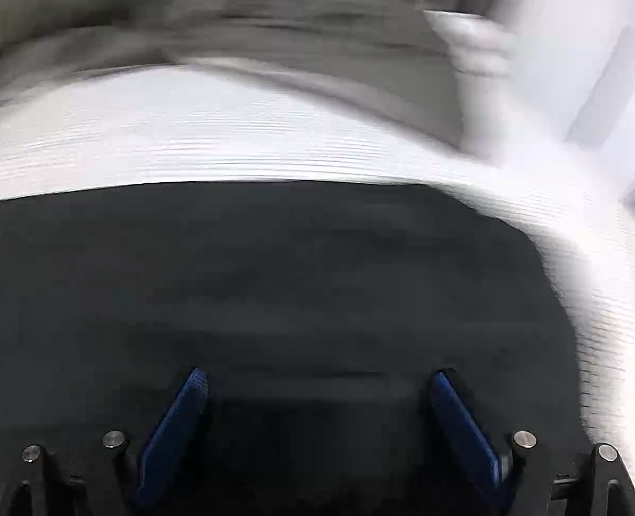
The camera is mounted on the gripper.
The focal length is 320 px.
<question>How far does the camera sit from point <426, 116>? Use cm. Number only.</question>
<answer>32.2</answer>
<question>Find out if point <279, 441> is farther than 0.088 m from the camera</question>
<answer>Yes</answer>
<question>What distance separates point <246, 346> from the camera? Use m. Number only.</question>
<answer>0.143</answer>
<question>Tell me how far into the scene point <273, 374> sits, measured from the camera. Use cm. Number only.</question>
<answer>13.5</answer>
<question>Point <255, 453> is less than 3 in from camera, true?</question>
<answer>No</answer>
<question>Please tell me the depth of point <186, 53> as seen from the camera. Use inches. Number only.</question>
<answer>15.2</answer>
